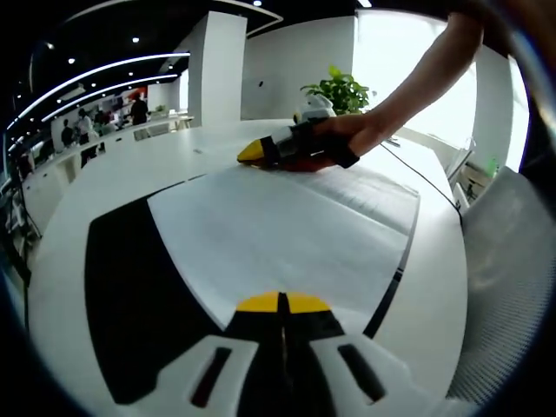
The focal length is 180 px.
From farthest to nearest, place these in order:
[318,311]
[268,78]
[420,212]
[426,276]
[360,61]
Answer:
[268,78] > [360,61] > [420,212] > [426,276] > [318,311]

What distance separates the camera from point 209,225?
0.591ft

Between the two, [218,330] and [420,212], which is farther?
[420,212]

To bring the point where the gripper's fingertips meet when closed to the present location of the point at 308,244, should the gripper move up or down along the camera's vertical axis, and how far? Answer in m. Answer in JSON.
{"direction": "up", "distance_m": 0.025}

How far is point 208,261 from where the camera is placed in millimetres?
142

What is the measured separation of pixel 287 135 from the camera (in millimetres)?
272

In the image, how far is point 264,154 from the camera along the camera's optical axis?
0.961 feet

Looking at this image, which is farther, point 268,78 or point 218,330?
point 268,78

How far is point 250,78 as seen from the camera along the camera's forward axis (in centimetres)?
303.7

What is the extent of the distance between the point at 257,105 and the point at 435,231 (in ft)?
12.180

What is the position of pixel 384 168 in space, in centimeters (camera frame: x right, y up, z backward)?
(26.2, 10.0, -40.3)

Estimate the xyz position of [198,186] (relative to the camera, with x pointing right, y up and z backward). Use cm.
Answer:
(-12.2, 3.3, -25.0)

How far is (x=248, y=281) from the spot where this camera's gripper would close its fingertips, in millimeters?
31

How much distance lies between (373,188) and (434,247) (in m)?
0.140

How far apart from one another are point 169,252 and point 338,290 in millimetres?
150

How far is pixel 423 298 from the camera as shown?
0.109 metres

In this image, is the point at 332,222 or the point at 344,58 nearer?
the point at 332,222

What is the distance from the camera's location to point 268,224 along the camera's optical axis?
186mm

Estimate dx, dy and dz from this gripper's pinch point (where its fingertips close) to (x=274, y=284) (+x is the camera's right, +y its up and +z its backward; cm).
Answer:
(-0.9, 0.2, -1.1)

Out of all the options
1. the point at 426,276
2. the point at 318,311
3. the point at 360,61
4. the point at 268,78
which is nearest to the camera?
the point at 318,311

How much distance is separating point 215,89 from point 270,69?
1.230m

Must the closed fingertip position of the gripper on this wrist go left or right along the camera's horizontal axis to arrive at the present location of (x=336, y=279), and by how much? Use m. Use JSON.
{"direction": "right", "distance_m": 0.040}

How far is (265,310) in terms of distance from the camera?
8.0 cm

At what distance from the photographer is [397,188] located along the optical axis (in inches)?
11.10

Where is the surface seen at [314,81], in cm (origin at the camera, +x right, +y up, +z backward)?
(51.9, 199.3, -233.1)

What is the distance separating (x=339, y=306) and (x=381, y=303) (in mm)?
37

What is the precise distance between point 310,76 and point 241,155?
9.521 ft
